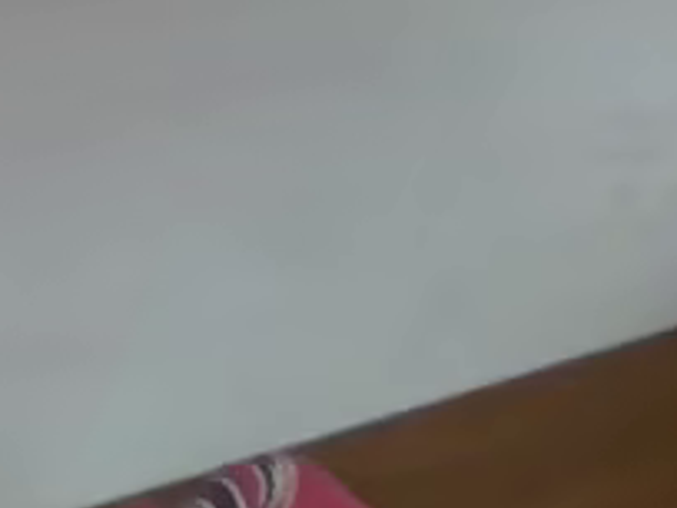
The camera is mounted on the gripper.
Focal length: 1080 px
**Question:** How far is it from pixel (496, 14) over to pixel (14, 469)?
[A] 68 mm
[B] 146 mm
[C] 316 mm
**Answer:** C

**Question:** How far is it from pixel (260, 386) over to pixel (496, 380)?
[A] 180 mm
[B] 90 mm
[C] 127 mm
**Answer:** A

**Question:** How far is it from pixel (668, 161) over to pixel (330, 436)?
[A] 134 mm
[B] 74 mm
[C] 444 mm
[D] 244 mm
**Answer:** D

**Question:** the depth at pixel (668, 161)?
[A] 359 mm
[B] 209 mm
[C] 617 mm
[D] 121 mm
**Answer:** C

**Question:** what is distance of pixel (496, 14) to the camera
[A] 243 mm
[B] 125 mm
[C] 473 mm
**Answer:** C

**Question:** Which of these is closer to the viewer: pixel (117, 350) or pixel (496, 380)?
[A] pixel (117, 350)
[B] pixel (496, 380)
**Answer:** A

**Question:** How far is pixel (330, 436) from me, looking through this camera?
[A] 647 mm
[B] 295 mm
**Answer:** A

